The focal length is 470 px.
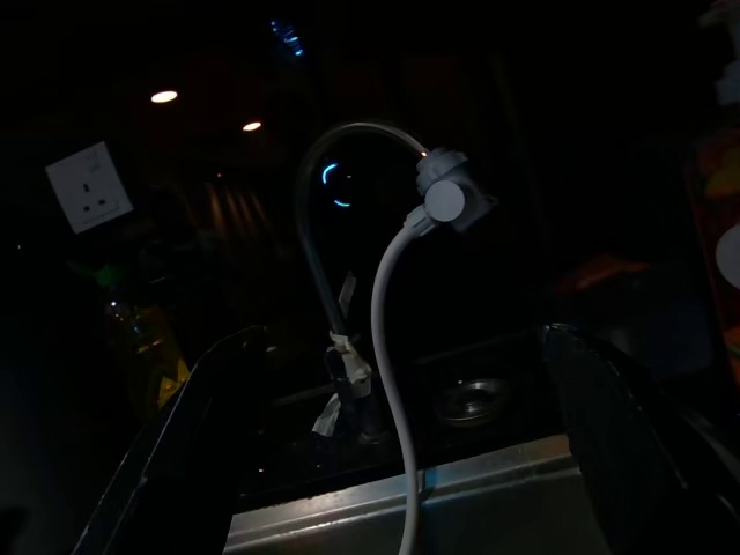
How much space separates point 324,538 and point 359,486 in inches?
2.15

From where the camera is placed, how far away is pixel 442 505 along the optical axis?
1.388 ft

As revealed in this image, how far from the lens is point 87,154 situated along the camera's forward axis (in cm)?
51.6

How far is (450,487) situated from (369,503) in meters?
0.08

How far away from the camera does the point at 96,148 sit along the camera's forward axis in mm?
515

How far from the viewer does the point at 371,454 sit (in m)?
0.47

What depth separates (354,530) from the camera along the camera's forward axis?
1.417ft

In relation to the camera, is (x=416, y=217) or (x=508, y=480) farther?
(x=508, y=480)

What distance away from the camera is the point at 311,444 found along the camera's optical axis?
51.5 cm

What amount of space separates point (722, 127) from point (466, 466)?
0.34 metres

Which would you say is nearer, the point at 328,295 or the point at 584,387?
the point at 584,387

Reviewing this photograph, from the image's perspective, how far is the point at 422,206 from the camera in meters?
0.32

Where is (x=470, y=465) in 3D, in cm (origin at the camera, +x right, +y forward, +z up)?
(9.3, 43.1, -17.9)

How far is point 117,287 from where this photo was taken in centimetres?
50.2

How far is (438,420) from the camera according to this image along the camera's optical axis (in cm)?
48.3

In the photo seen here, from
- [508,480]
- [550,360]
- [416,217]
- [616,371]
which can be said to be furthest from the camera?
[508,480]

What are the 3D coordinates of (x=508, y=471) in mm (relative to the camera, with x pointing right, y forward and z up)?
(125, 418, -179)

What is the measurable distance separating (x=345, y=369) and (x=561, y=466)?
0.687 feet

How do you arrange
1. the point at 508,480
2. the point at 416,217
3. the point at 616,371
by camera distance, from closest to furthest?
the point at 616,371
the point at 416,217
the point at 508,480

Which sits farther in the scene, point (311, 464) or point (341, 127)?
point (311, 464)

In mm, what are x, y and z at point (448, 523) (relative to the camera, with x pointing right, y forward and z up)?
(71, 419, -226)

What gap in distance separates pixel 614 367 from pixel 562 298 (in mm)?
409

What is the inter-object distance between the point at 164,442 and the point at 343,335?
40.4 centimetres
